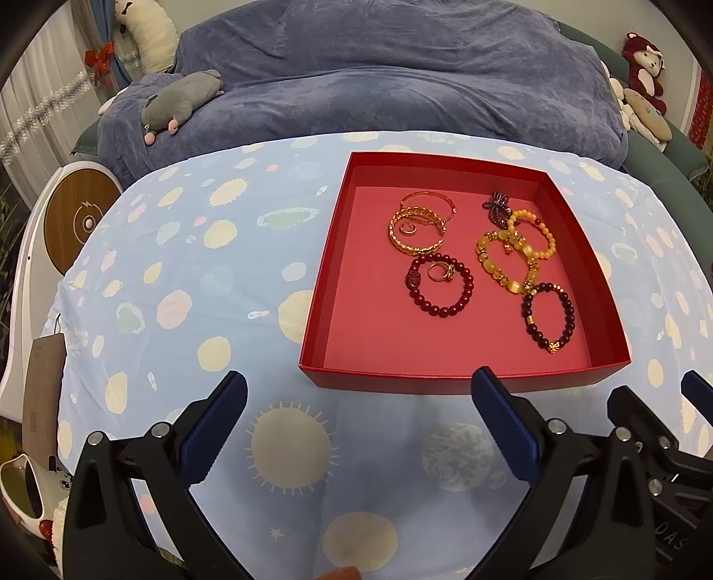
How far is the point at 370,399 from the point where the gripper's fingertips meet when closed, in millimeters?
70

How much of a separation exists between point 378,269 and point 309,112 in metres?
0.73

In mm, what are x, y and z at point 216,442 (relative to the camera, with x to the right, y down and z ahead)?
(-49, 53, 76)

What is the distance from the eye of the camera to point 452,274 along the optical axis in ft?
0.77

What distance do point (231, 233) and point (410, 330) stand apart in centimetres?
23.0

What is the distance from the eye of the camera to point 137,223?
345mm

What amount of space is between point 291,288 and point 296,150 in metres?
0.28

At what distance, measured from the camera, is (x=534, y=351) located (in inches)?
7.44

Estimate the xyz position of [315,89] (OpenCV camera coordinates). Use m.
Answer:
(-0.142, -0.695, 0.755)

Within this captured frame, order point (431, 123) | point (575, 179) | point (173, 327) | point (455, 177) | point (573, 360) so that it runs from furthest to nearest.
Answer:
point (431, 123) → point (575, 179) → point (455, 177) → point (173, 327) → point (573, 360)

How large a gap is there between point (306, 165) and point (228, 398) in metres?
0.35

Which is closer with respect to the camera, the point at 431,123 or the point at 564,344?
the point at 564,344

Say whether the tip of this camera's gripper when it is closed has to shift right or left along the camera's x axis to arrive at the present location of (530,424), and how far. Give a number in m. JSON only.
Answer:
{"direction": "right", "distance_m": 0.054}

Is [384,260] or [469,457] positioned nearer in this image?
[469,457]

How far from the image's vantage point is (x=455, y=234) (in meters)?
0.27

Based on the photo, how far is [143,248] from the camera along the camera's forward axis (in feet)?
1.00

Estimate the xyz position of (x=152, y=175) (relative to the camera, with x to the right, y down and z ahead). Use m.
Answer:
(-0.461, -0.258, 0.450)

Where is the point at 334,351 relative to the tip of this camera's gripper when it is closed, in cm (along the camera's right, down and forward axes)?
(-1.7, 1.2, 7.6)

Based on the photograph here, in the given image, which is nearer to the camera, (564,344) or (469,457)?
(469,457)

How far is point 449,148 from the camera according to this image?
37.3cm

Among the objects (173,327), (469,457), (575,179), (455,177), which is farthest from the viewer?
(575,179)

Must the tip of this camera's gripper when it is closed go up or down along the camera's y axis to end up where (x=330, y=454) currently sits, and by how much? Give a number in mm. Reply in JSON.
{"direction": "down", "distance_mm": 78}

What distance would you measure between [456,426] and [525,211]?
0.24 metres

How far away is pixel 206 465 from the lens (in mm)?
66

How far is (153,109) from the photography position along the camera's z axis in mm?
664

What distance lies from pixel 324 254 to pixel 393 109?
2.434 feet

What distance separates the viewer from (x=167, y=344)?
0.22 metres
